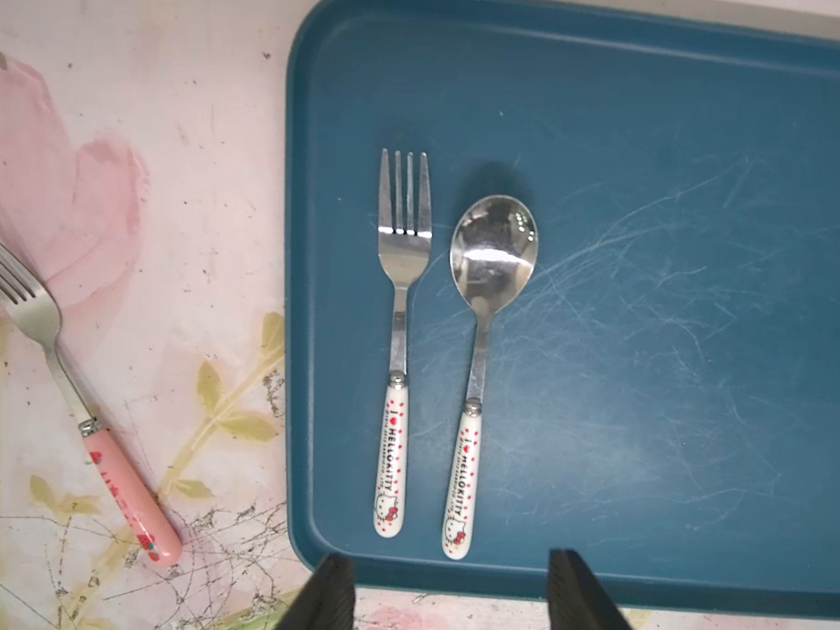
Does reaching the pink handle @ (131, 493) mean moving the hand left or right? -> Confirmed: left.
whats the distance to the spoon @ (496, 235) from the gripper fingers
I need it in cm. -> It measures 12.5 cm.
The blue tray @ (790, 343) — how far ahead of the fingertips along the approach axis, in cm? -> 12.7 cm.
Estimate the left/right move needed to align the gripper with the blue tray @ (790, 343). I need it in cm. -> Roughly 16.3 cm to the right.
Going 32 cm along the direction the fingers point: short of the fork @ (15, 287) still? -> no
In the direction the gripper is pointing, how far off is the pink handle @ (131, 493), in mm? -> Roughly 108 mm ahead of the tips.
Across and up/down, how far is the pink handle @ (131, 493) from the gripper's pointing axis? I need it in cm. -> Move the gripper 16.5 cm to the left and 8.9 cm down.
